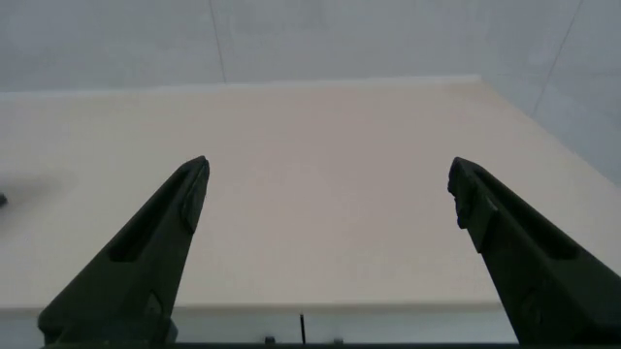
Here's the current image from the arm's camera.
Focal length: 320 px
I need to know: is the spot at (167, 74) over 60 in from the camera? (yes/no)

no

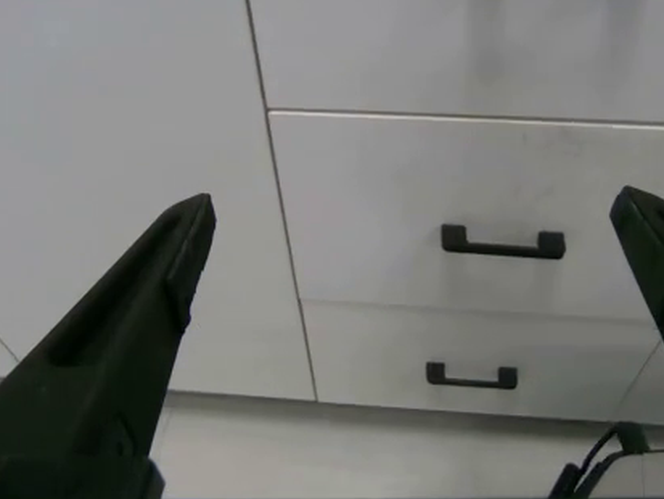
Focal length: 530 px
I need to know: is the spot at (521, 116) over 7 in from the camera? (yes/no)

yes

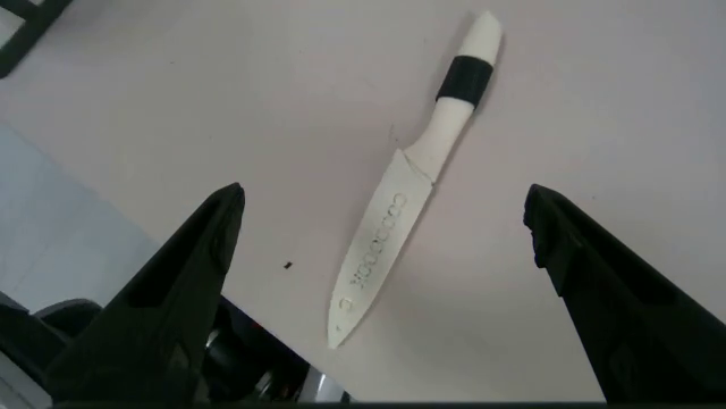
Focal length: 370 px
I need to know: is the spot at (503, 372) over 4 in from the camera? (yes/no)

yes

